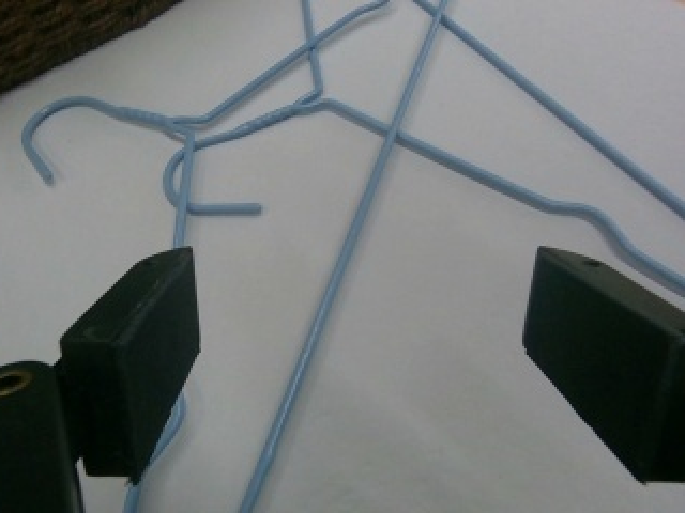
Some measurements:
Q1. distance camera the spot at (x=125, y=353)
Answer in centimeters.
A1. It's about 6.4 centimeters away.

Q2. What's the distance between the spot at (x=320, y=24) and the spot at (x=185, y=45) (centimeters)?
A2. I'd say 8.7 centimeters.

Q3. Can you tell how far the spot at (x=414, y=240) is from the camera (centimeters)?
A3. The camera is 21.2 centimeters from the spot at (x=414, y=240).

Q4. Under 8 centimeters from the camera, the spot at (x=285, y=276)?
A4. No

Q5. Say which is more distant from the camera: the spot at (x=93, y=216) or the spot at (x=320, y=24).
A5. The spot at (x=320, y=24) is further.

Q6. How far would I have to move to get from the spot at (x=125, y=353) to the spot at (x=414, y=240) in a straight line (centimeters)?
A6. Roughly 16.2 centimeters.

Q7. The spot at (x=185, y=45) farther than the spot at (x=153, y=140) by (centimeters)?
A7. Something like 4.2 centimeters.

Q8. Kindly provide the distance between the spot at (x=93, y=216) and the spot at (x=153, y=140). Answer in centimeters.
A8. Roughly 5.5 centimeters.

